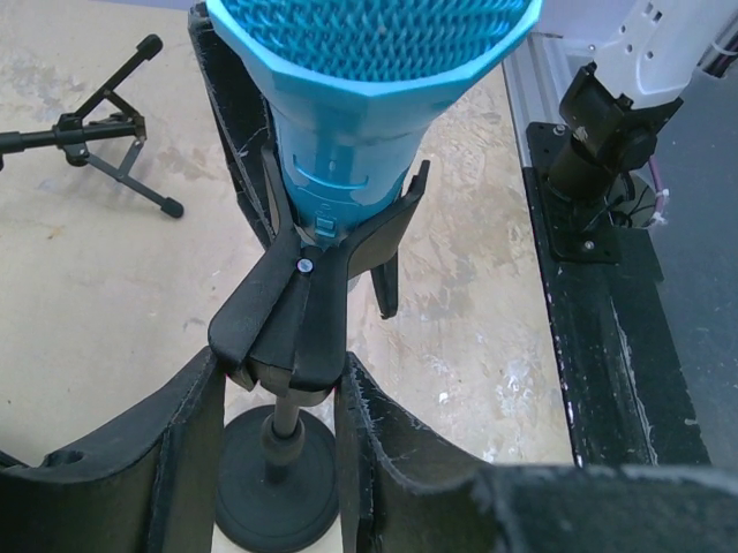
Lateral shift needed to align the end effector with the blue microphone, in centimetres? 1.8cm right to line up with the blue microphone.
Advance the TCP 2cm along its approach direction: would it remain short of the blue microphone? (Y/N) N.
